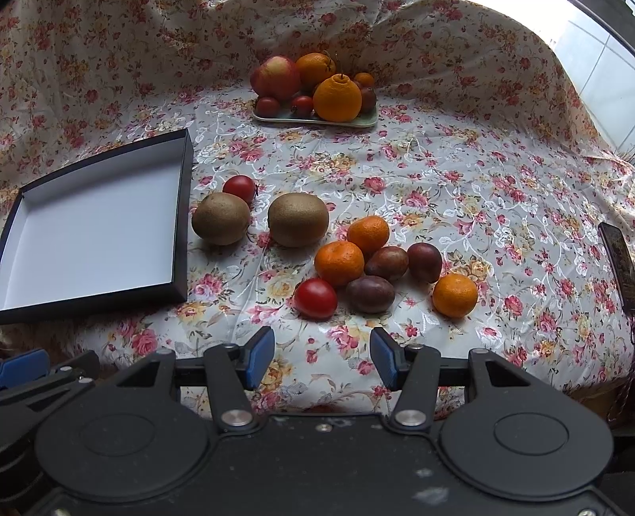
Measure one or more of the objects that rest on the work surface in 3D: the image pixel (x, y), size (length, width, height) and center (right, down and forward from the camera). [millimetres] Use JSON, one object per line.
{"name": "brown kiwi", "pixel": [220, 218], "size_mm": [53, 41, 42], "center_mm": [-91, -31, 272]}
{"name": "brown kiwi", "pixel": [295, 219], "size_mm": [54, 42, 39], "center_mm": [-17, -30, 275]}

